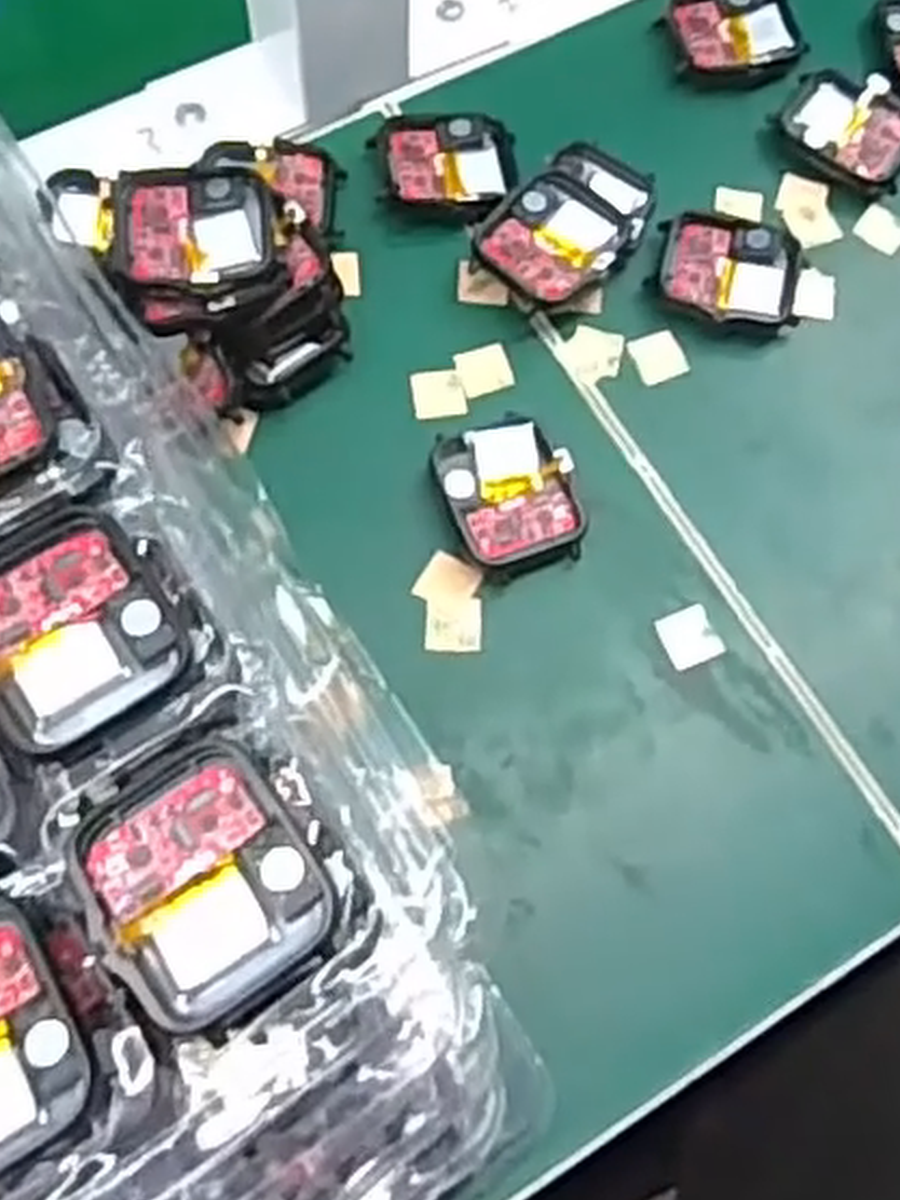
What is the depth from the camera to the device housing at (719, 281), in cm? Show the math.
Edges: (656, 270), (802, 269)
Actual size across the view ≈ 4.6 cm
Apparent size = √((802 - 656)² + (270 - 269)²) = 146 px
Focal length ≈ 1280 px
Distance from the camera = focal length × actual size / apparent size = 1280 × 4.6 / 146 = 40.3 cm
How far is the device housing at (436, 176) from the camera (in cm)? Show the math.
Edges: (378, 168), (518, 168)
Actual size across the view ≈ 4.5 cm
Apparent size = 518 - 378 = 140 px
Distance from the camera = focal length × actual size / apparent size = 1280 × 4.5 / 140 = 41.1 cm
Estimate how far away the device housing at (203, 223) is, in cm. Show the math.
Edges: (111, 231), (278, 231)
Actual size across the view ≈ 4.8 cm
Apparent size = 278 - 111 = 167 px
Distance from the camera = focal length × actual size / apparent size = 1280 × 4.8 / 167 = 36.8 cm
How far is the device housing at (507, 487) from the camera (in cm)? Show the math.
Edges: (482, 425), (535, 566)
Actual size across the view ≈ 4.4 cm
Apparent size = √((535 - 482)² + (566 - 425)²) = 151 px
Distance from the camera = focal length × actual size / apparent size = 1280 × 4.4 / 151 = 37.3 cm
